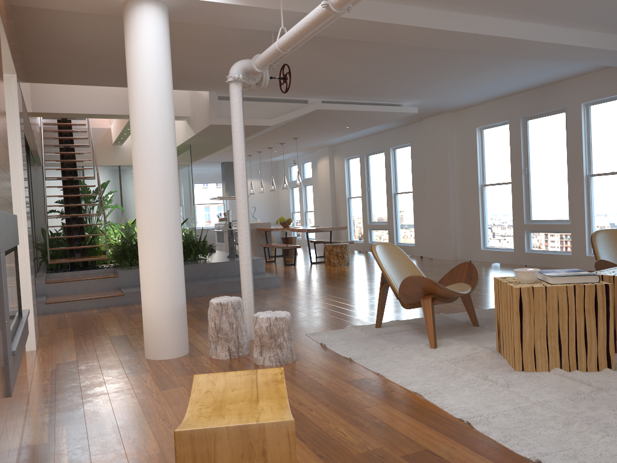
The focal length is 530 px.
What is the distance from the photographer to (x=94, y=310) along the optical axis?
6332mm

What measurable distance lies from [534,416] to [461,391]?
45 centimetres

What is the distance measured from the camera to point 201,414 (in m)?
1.74

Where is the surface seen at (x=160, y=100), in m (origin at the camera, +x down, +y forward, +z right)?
(-0.95, 3.89, -1.08)

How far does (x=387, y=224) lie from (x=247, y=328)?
800 cm

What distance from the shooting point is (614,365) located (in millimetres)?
3206

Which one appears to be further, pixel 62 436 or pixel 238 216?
pixel 238 216

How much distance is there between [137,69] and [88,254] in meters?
5.22

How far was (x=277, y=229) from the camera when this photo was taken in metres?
11.6

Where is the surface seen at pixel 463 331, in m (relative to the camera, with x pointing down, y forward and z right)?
(0.80, 4.29, 1.25)

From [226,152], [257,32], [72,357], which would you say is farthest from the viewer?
[226,152]

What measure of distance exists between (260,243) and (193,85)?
6.44 meters

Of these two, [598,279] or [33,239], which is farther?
[33,239]

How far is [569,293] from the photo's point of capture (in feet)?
10.3

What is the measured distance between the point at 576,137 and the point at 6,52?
23.0 ft

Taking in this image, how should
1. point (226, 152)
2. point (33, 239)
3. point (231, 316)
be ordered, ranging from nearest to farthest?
1. point (231, 316)
2. point (33, 239)
3. point (226, 152)

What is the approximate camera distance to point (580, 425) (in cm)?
237

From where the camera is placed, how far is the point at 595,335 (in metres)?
3.12

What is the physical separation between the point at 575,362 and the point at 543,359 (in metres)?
0.19

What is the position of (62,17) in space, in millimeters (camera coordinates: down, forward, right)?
(-1735, 4329, -1989)

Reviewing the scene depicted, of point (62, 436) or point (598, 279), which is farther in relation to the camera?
point (598, 279)

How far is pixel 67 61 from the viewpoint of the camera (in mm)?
5520

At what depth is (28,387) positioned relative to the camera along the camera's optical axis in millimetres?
3222
